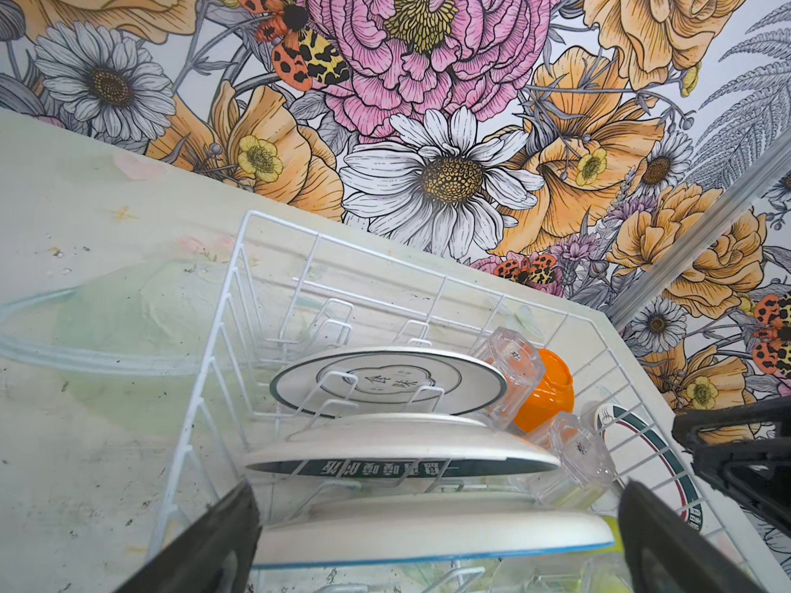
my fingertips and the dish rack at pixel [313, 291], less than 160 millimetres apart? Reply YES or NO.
NO.
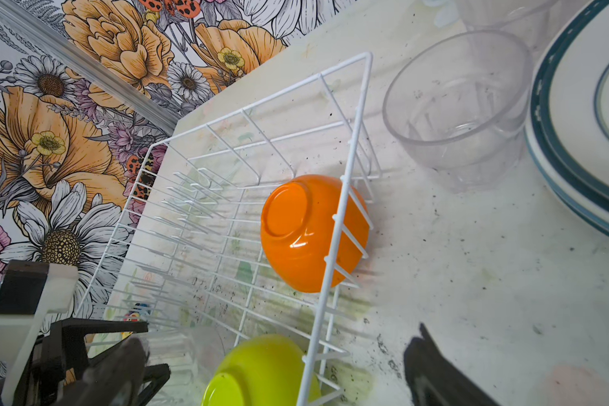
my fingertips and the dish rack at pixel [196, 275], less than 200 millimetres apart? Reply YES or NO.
NO.
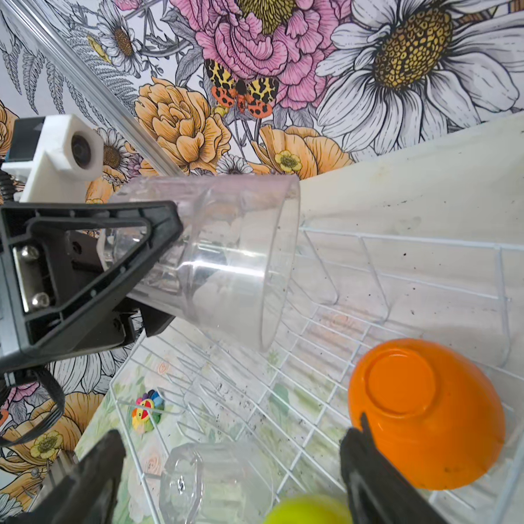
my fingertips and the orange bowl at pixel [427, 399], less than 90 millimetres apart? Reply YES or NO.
NO.
